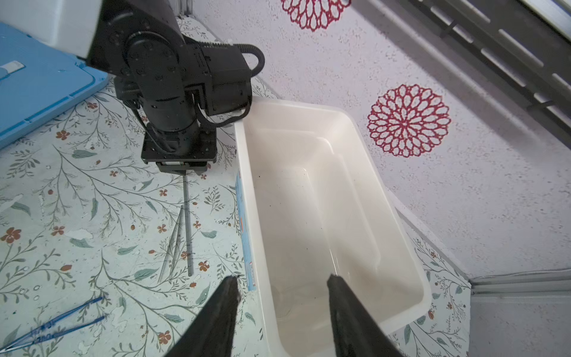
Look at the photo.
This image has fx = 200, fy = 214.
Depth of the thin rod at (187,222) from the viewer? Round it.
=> 36 centimetres
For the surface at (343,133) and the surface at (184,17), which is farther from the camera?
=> the surface at (184,17)
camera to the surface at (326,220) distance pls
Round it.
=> 46 centimetres
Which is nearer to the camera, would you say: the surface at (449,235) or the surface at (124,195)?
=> the surface at (124,195)
